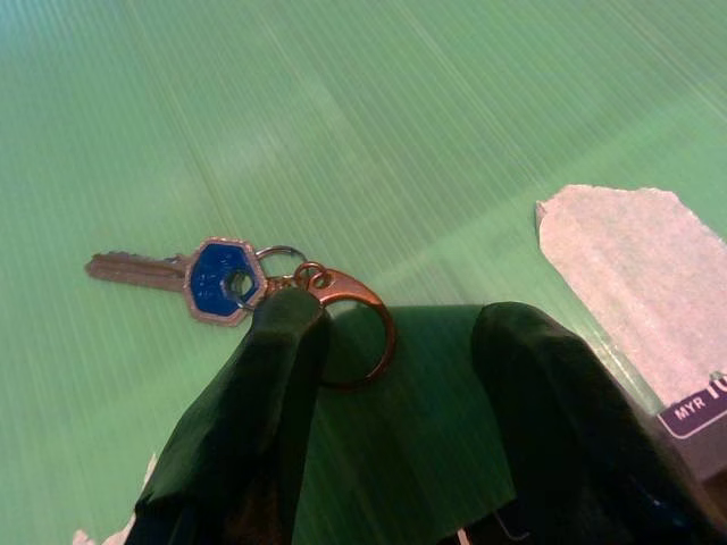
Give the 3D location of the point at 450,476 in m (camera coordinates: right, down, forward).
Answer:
(0.018, 0.044, 0.101)

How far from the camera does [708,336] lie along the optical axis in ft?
0.341

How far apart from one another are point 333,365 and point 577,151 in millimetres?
88

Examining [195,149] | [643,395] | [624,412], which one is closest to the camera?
[624,412]

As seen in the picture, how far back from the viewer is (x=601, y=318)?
10.9 cm

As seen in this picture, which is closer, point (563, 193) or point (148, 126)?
point (563, 193)

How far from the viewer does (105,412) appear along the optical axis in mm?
118

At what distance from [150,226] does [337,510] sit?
0.095 metres

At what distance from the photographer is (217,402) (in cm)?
6.5

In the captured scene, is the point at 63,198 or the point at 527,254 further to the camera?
the point at 63,198

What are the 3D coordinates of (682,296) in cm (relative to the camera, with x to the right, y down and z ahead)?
(7.4, 0.5, 10.7)

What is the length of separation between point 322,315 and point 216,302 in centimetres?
3.2

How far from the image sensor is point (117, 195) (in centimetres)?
14.2

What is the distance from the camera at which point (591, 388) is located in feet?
0.214

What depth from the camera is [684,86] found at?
0.127 meters

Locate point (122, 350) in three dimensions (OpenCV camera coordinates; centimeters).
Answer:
(-6.6, 2.0, 12.3)

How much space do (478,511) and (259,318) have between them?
6.2 centimetres

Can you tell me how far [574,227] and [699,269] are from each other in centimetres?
3.0

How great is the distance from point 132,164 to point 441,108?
0.099 m

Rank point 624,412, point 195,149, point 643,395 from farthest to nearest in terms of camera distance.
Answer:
point 195,149
point 643,395
point 624,412

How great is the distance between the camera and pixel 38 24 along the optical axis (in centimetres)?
17.1

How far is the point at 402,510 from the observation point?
0.329 feet
